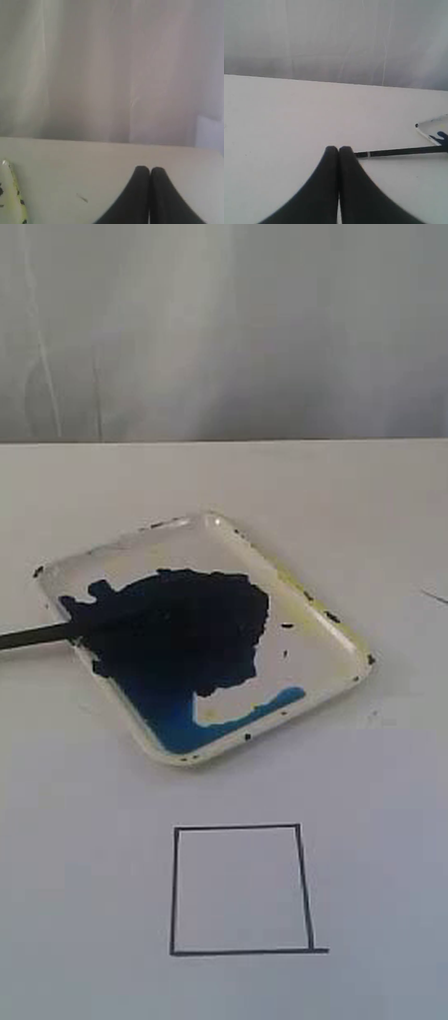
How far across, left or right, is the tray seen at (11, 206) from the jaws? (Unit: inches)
9.5 inches to the left

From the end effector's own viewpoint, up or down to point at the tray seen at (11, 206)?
Down

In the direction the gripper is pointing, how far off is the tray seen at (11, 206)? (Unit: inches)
10.9 inches

